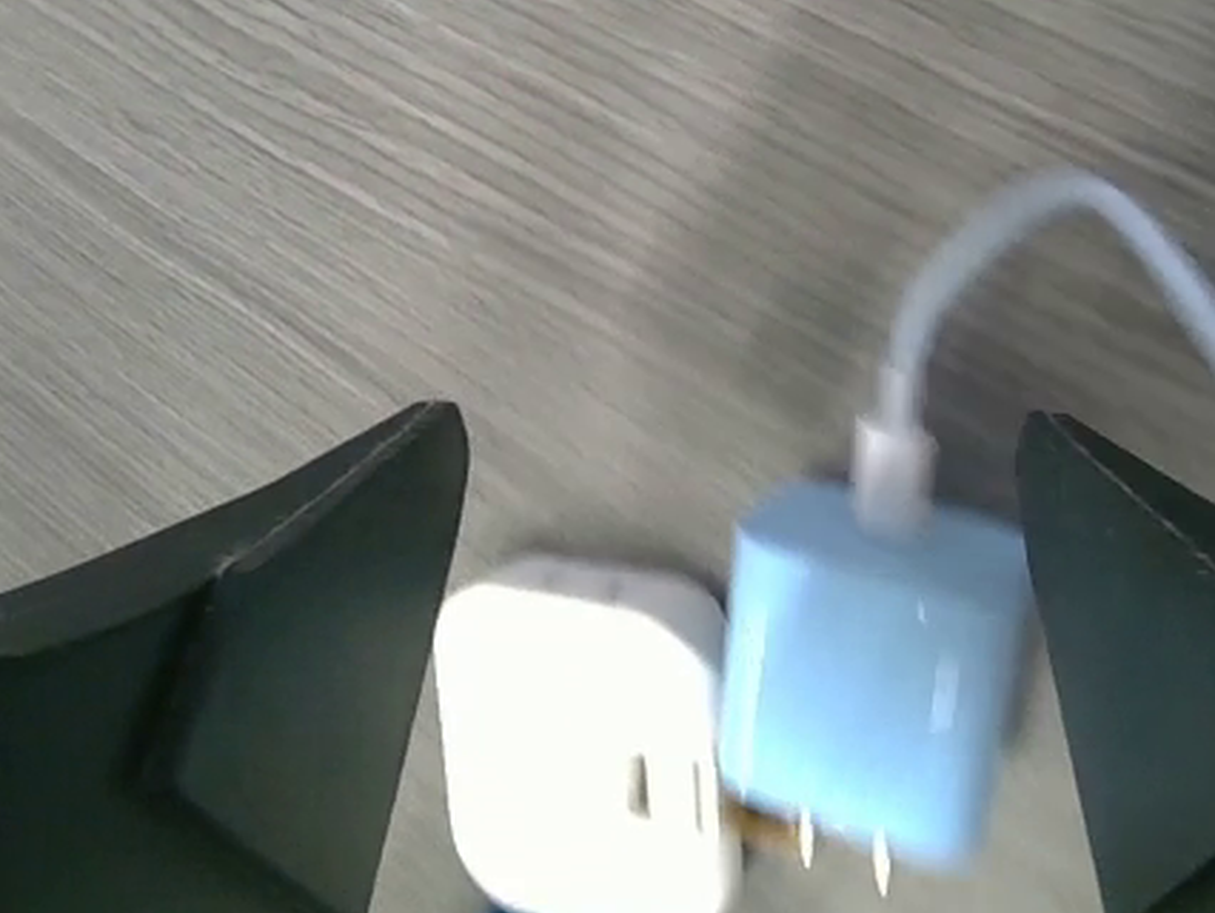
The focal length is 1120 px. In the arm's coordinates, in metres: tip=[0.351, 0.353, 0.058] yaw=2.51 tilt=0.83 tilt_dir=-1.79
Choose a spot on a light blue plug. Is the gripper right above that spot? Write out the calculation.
Light blue plug: at (871, 683)
Going straight down, the gripper lands at: (826, 384)
Gap right in the picture ~ 0.017 m
Gap up in the picture ~ -0.036 m
Picture right, in the arm's axes = (cos(yaw), sin(yaw)) = (cos(2.51), sin(2.51)) = (-0.807, 0.590)
Picture up, in the arm's axes = (-sin(yaw), cos(yaw)) = (-0.590, -0.807)
Move = gap right * picture right + gap up * picture up = 0.017 * (-0.807, 0.590) + (-0.036) * (-0.590, -0.807) = (0.008, 0.039) m
Goal = tip + move = (0.351, 0.353) + (0.008, 0.039) = (0.359, 0.392) m
Length of the move = sqrt(0.008**2 + 0.039**2) = 0.040 m
Lined up (within 0.02 m)? 0.040 >= 0.02, so no
